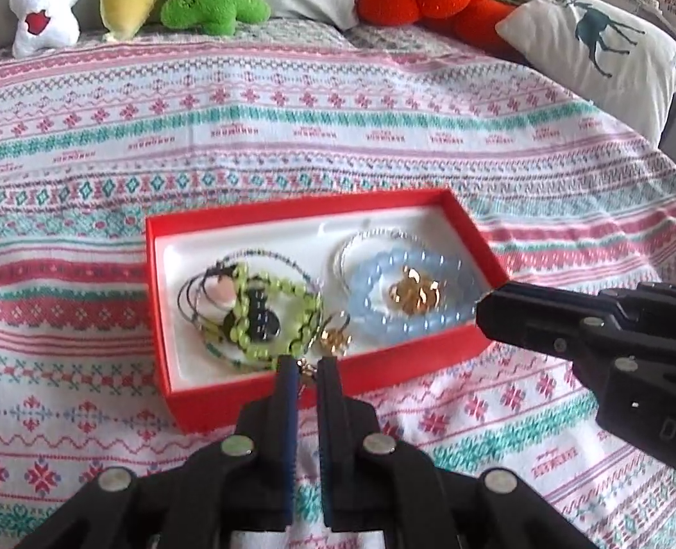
### What is the distance between the spot at (123, 102) and the spot at (247, 139), measured point to point?
a: 0.133 m
b: 0.061 m
c: 0.291 m
d: 0.028 m
a

### Is the spot at (123, 102) or the spot at (486, 412) the nearer one?
a: the spot at (486, 412)
b: the spot at (123, 102)
a

### Camera distance of the spot at (315, 492)?
a: 0.097 m
b: 0.165 m
b

